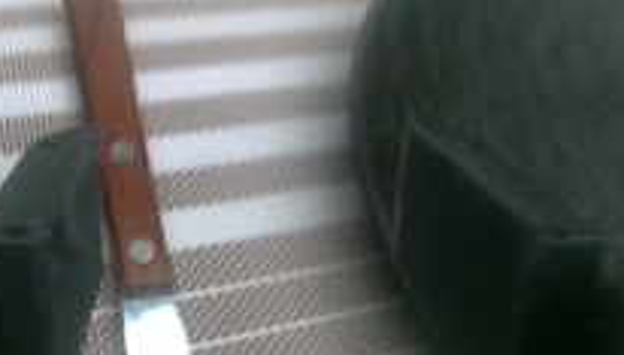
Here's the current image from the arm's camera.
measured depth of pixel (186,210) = 17 centimeters
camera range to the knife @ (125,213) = 16 centimeters
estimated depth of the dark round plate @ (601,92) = 23 centimeters
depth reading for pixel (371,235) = 19 centimeters
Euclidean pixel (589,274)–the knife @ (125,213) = 11 centimeters
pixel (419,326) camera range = 18 centimeters
